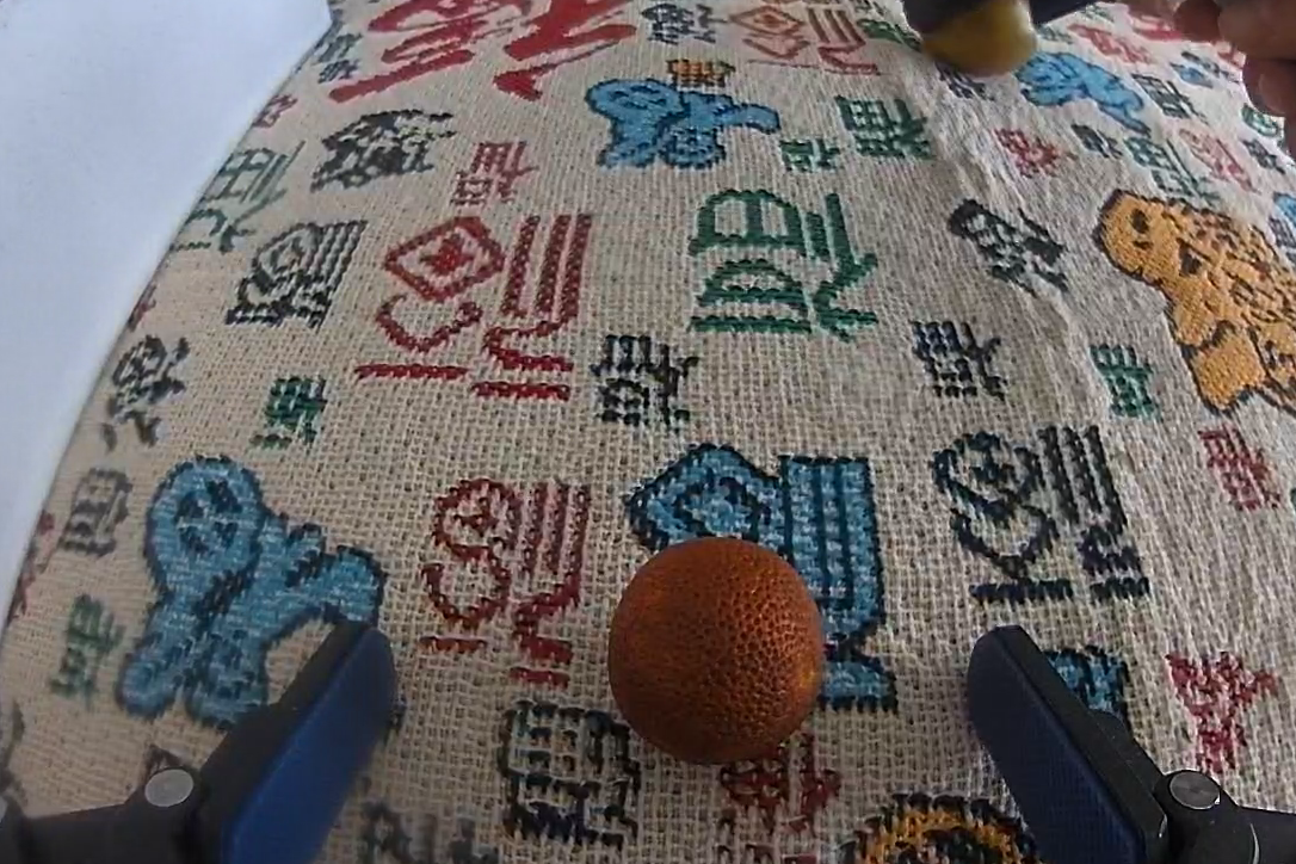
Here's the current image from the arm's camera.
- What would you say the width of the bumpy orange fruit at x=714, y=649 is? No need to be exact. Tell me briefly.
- 29 mm or so.
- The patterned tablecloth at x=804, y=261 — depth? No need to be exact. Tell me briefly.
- Roughly 168 mm.
